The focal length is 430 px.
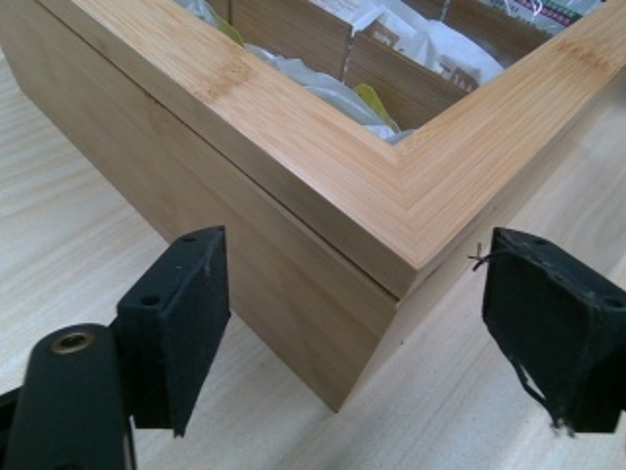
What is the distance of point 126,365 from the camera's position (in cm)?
6.8

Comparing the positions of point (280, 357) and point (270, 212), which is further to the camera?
point (280, 357)

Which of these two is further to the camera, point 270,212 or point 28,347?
point 28,347

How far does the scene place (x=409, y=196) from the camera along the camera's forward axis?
0.09 m

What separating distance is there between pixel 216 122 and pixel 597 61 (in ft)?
0.41

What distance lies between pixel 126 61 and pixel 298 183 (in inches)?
2.62

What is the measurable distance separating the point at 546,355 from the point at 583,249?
0.527 feet

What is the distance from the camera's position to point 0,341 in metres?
0.14

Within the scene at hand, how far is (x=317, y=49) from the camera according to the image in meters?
0.17

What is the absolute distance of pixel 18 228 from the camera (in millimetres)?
174

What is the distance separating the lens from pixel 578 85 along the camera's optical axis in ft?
0.41

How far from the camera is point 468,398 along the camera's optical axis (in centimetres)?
15.3

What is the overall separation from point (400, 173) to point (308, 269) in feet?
0.11

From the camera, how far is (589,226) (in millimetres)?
217

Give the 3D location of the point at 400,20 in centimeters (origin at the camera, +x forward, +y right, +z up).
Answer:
(19.3, 4.0, 9.8)

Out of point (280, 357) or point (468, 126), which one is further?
point (280, 357)

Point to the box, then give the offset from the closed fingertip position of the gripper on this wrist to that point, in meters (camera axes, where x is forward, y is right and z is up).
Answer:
(298, 177), offset (-0.025, -0.015, 0.019)

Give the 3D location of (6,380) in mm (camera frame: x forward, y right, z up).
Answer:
(138, -99, -47)
